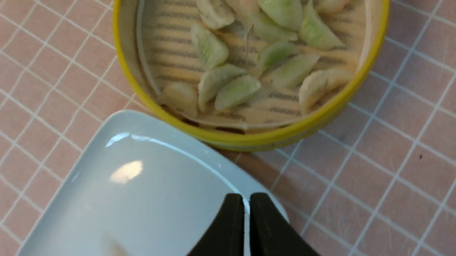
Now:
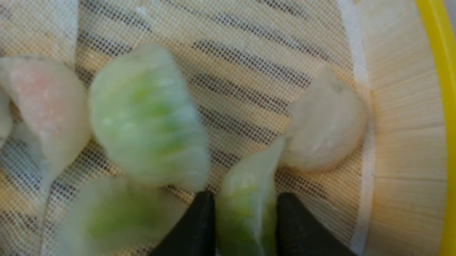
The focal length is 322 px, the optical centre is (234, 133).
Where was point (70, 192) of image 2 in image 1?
[252, 37]
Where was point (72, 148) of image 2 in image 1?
[252, 19]
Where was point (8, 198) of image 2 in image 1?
[234, 40]
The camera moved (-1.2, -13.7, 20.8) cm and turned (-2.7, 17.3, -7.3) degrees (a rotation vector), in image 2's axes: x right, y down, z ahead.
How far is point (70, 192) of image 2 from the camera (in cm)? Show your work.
Same point in image 1: (252, 37)
Lens distortion: small
Corrected for the turn = (252, 37) rotated by (2.7, -17.3, 7.3) degrees = (167, 15)
Disparity in y = 15 - 192 = -177 px
Pixels from centre = 15 - 133 = -118 px
Depth = (focal length · move down - pixels from centre · move ahead) / disparity = (322 · (-13.7) - (-118) · 20.8) / (-177) = (-4411.4 - (-2454.4)) / (-177) = -1957 / (-177) = 11.1 cm
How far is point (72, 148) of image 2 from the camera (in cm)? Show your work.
Same point in image 1: (252, 19)
Lens distortion: small
Corrected for the turn = (252, 19) rotated by (2.7, -17.3, 7.3) degrees = (169, -4)
Disparity in y = -4 - 148 = -152 px
Pixels from centre = -4 - 133 = -137 px
Depth = (focal length · move down - pixels from centre · move ahead) / disparity = (322 · (-13.7) - (-137) · 20.8) / (-152) = (-4411.4 - (-2849.6)) / (-152) = -1561.8 / (-152) = 10.3 cm
